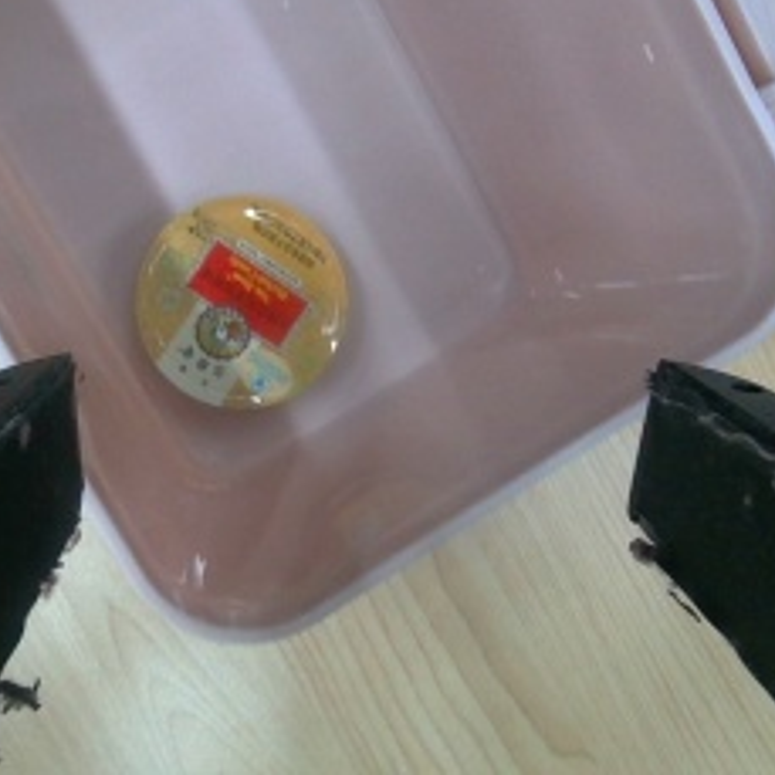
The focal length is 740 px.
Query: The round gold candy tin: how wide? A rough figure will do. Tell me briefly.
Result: Approximately 69 mm.
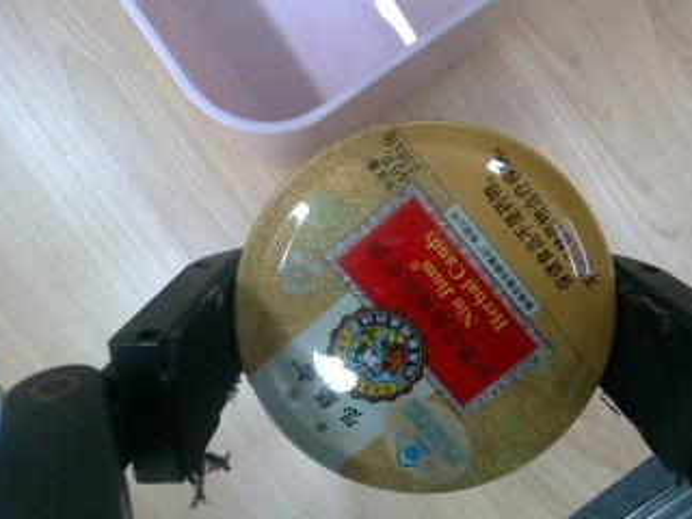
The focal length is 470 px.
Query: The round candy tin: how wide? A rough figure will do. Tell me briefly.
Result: Approximately 67 mm.
